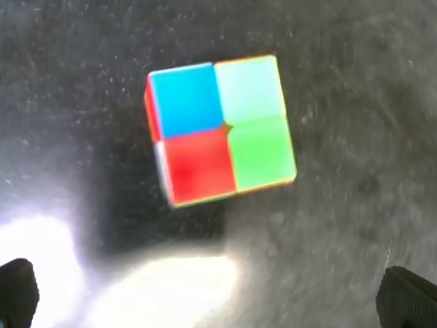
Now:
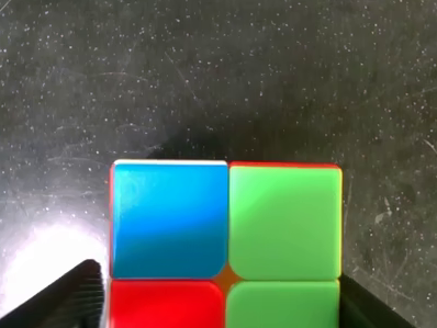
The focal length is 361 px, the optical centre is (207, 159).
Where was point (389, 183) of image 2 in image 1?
[309, 95]
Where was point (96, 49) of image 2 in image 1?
[105, 7]
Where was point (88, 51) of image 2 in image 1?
[99, 8]
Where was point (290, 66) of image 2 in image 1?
[240, 17]
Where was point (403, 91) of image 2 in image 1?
[315, 34]
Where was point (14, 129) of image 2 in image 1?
[50, 66]
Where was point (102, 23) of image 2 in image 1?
out of view
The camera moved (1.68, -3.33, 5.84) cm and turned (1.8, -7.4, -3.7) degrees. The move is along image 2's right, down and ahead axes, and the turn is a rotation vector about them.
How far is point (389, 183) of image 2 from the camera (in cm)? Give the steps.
Same point in image 1: (309, 95)
Lens distortion: small
With the camera's turn undone = (309, 95) rotated by (-1.8, 7.4, 3.7) degrees = (365, 112)
Disparity in y = 112 - 183 = -71 px
Pixels from centre = 112 - 159 = -47 px
Depth = (focal length * move down - pixels from centre * move ahead) / disparity = (361 * (-3.33) - (-47) * 5.84) / (-71) = (-1202.13 - (-274.48)) / (-71) = -927.65 / (-71) = 13.1 cm
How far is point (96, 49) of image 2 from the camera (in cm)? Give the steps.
Same point in image 1: (105, 7)
Lens distortion: small
With the camera's turn undone = (105, 7) rotated by (-1.8, 7.4, 3.7) degrees = (164, 19)
Disparity in x = 164 - 96 = 68 px
Pixels from centre = 164 - 207 = -43 px
Depth = (focal length * move right - pixels from centre * move ahead) / disparity = (361 * 1.68 - (-43) * 5.84) / 68 = (606.48 - (-251.12)) / 68 = 857.6 / 68 = 12.6 cm
